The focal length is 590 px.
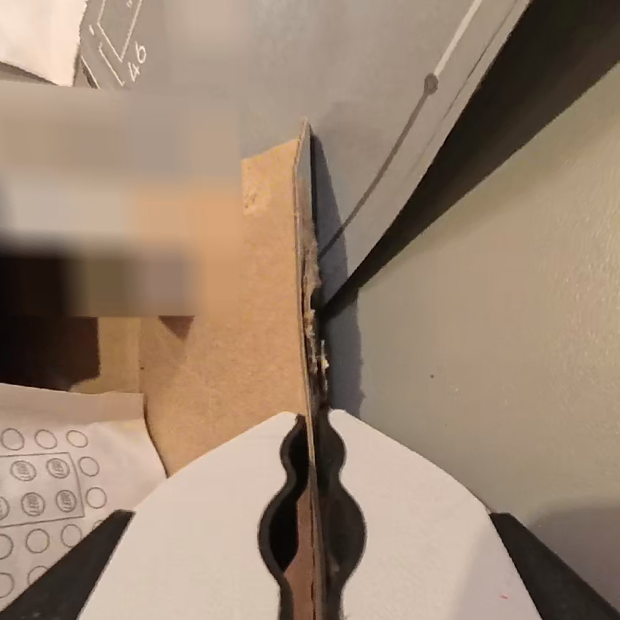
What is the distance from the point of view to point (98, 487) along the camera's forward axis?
14.9 centimetres

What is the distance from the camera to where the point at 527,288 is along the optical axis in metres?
0.128

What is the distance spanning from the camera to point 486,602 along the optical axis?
70 millimetres

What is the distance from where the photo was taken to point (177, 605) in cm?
7.0

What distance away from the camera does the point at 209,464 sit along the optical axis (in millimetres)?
103

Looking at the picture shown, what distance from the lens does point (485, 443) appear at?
0.126 metres

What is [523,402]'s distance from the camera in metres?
0.123

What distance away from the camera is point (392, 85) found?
13.8 cm
